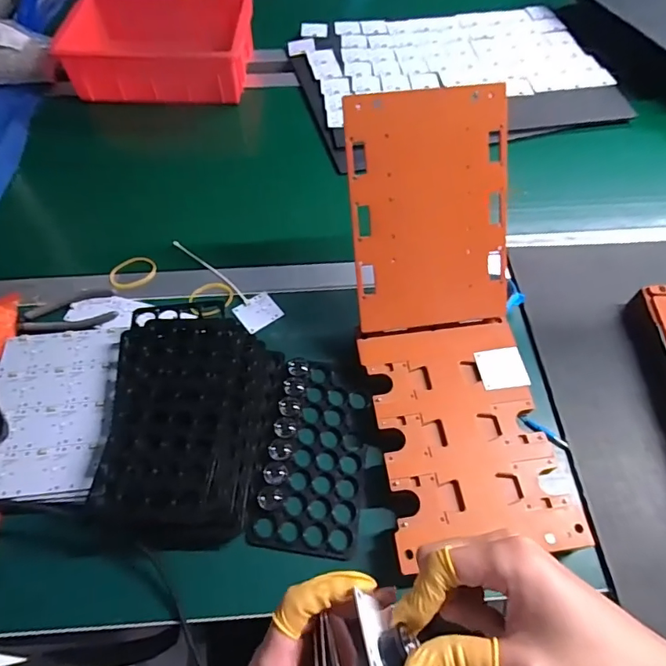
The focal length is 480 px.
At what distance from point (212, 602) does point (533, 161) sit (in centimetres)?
74.4

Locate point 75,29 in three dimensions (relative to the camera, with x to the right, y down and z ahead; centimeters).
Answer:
(-41.0, -48.3, 76.6)

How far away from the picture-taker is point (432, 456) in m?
0.46

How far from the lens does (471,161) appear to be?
0.48 m

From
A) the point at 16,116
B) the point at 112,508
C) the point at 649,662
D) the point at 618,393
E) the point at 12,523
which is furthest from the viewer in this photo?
the point at 16,116

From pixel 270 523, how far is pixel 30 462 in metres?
0.23

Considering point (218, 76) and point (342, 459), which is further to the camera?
point (218, 76)

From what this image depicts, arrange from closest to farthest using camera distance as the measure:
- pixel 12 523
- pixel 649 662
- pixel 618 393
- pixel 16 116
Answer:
pixel 649 662, pixel 12 523, pixel 618 393, pixel 16 116

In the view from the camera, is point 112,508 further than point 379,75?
No

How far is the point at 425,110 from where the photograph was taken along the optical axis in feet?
1.50

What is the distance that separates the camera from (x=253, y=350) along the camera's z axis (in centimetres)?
52.7

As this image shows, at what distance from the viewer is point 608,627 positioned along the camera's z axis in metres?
0.23

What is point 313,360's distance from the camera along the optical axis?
1.802 feet

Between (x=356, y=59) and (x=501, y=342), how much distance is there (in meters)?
0.59

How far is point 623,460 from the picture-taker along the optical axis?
1.578 feet

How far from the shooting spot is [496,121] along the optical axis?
1.535 feet

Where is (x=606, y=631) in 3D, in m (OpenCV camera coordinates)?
(0.132, 0.144, 0.233)

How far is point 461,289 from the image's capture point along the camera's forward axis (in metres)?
0.52

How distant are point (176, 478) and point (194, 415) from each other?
58 mm

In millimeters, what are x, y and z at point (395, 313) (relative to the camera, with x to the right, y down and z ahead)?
(67, -21, 516)

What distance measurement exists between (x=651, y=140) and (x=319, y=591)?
2.892 ft

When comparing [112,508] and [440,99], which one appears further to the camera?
[440,99]
